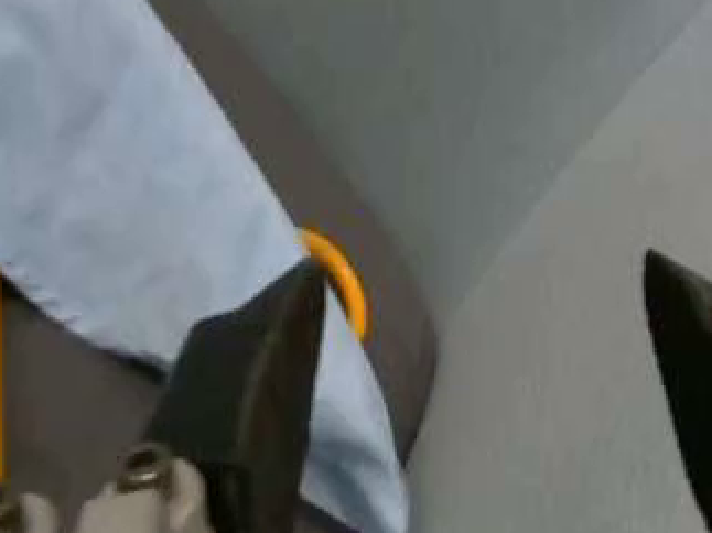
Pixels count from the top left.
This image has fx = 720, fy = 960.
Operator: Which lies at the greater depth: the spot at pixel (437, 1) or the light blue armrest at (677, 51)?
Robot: The spot at pixel (437, 1).
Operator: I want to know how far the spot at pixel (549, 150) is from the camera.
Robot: 46.3 centimetres.
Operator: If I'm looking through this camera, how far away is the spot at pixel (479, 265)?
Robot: 49.3 centimetres.
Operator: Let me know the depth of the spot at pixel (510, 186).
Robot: 47.8 centimetres.
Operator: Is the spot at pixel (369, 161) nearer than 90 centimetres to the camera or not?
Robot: Yes.
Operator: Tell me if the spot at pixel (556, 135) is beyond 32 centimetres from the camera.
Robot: Yes.
